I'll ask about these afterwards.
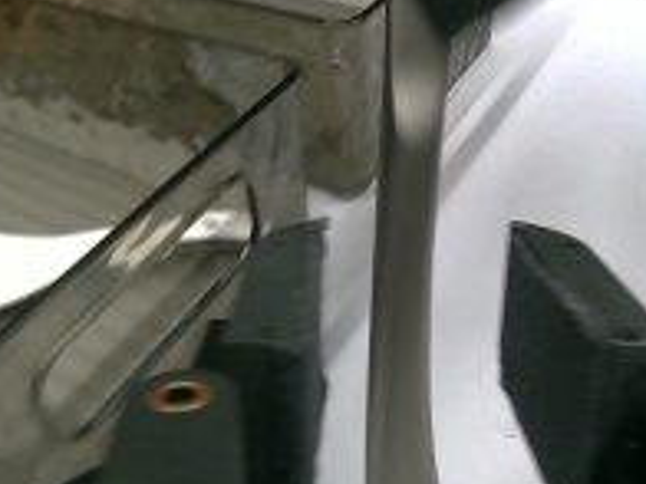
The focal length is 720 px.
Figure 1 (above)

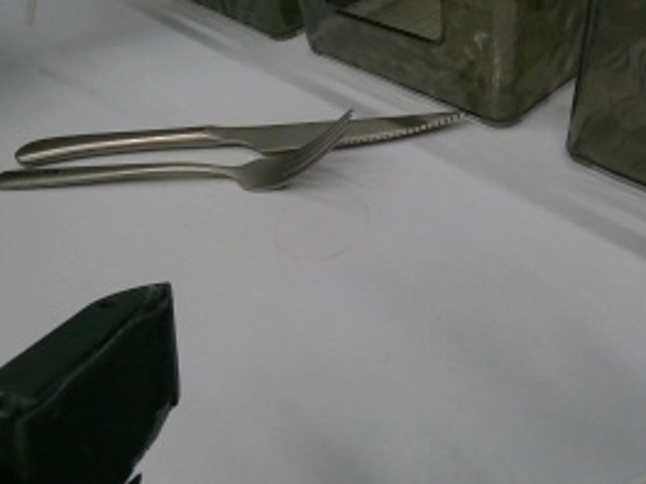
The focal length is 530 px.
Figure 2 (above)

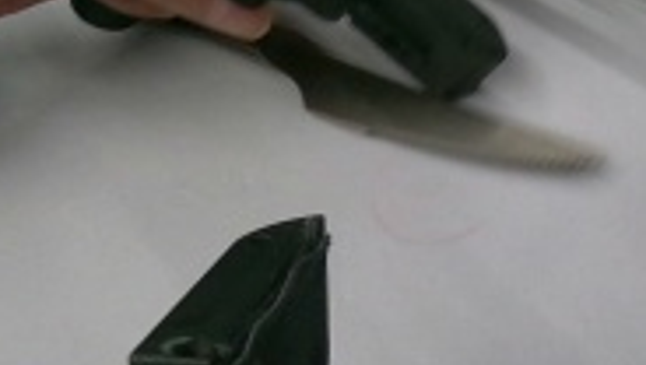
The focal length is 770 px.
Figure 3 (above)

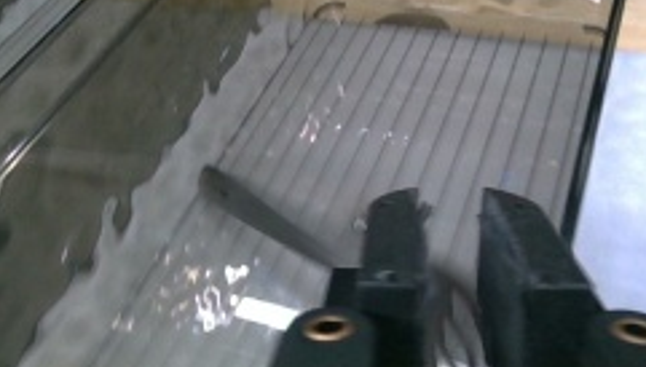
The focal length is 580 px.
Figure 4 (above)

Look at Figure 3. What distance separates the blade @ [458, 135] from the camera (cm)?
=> That's 21.7 cm.
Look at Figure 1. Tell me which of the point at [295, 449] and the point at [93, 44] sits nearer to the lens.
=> The point at [295, 449] is nearer.
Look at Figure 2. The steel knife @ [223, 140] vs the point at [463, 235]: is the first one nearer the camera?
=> No.
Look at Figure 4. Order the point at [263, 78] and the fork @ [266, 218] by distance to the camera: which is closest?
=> The fork @ [266, 218] is nearer the lens.
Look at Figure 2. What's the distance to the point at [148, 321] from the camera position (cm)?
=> 7.7 cm or so.
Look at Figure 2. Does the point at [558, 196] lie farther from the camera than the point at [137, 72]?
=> No.
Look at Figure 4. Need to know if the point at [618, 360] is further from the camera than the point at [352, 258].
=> No.
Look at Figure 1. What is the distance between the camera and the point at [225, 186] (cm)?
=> 20.0 cm or so.
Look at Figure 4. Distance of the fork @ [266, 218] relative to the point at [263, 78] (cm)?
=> They're about 7.9 cm apart.
